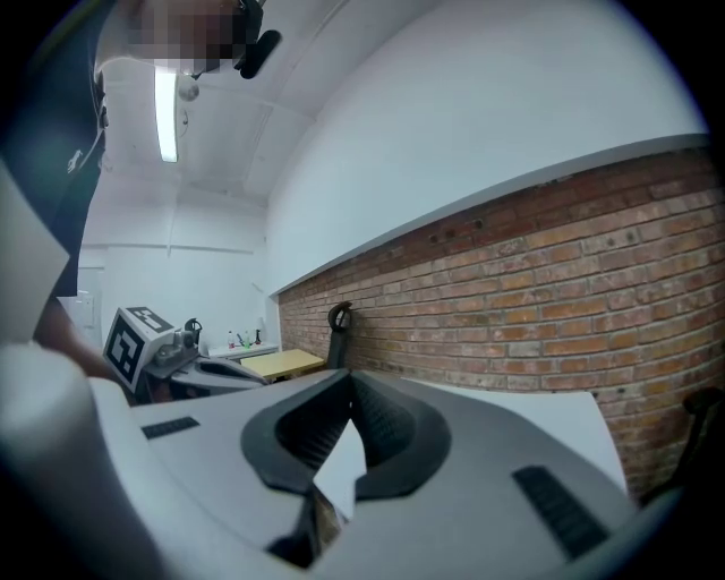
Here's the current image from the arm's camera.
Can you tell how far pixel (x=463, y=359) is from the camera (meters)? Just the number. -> 0.560
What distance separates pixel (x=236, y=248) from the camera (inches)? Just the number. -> 74.1
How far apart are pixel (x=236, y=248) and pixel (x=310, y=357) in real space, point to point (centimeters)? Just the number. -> 171.4
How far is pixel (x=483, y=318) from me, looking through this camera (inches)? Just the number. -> 20.6
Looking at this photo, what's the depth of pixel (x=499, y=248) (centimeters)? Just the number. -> 48.5
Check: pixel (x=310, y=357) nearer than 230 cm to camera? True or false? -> true
